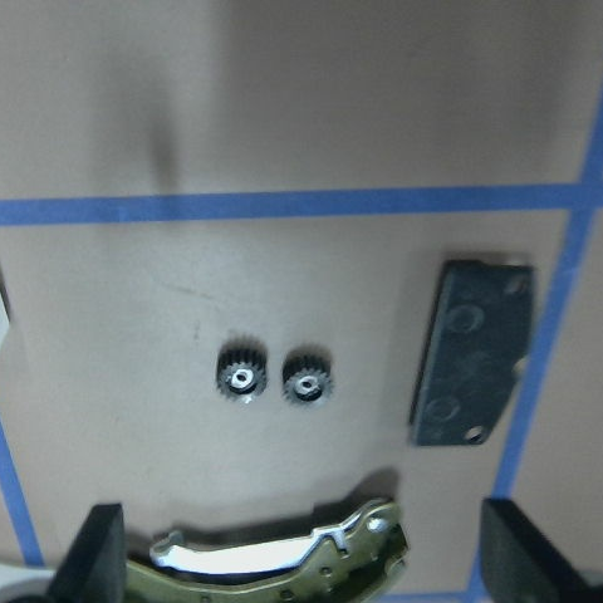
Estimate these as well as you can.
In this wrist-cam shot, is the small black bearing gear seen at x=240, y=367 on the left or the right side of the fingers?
left
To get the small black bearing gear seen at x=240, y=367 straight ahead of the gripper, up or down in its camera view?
up
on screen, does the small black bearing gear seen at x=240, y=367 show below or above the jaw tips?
above
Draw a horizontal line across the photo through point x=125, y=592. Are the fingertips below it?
no
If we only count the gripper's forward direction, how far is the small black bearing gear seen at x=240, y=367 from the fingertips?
8.3 cm
